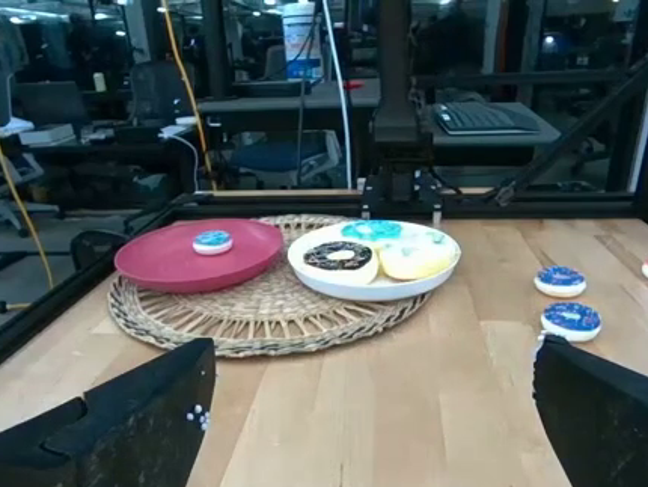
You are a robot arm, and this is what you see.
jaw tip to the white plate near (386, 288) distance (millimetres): 374
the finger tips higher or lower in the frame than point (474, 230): lower
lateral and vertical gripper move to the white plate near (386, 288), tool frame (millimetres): right: 41; down: 120
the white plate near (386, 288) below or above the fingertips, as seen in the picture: above
